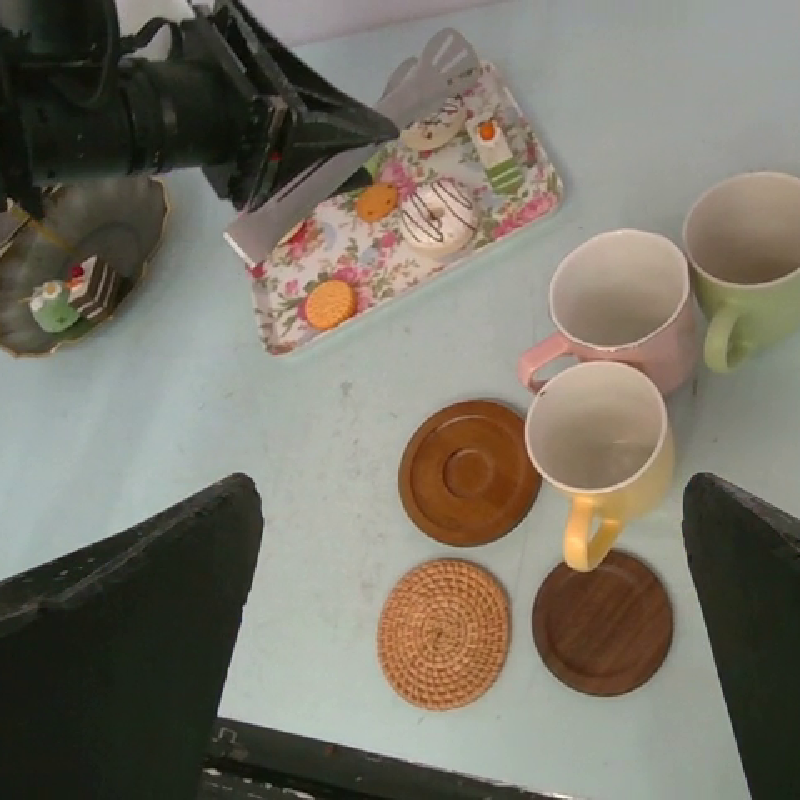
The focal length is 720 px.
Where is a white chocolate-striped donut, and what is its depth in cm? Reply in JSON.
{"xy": [437, 212], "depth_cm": 60.8}
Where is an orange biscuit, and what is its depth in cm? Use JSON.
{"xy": [330, 307], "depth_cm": 63.2}
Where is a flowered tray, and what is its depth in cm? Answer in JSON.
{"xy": [344, 249], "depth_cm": 66.7}
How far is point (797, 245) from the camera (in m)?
0.439
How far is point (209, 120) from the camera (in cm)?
38.3
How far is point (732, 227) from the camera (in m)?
0.451
